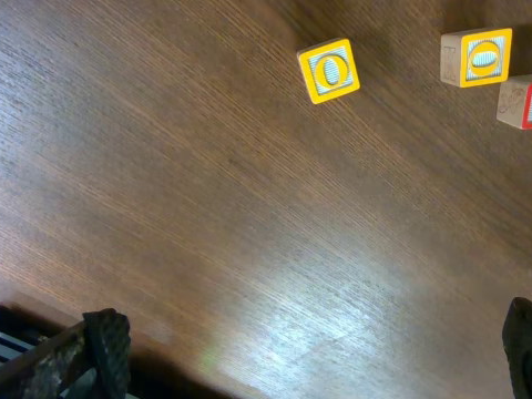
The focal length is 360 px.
the yellow cube at 328,67 width (real) (inches): 1.2
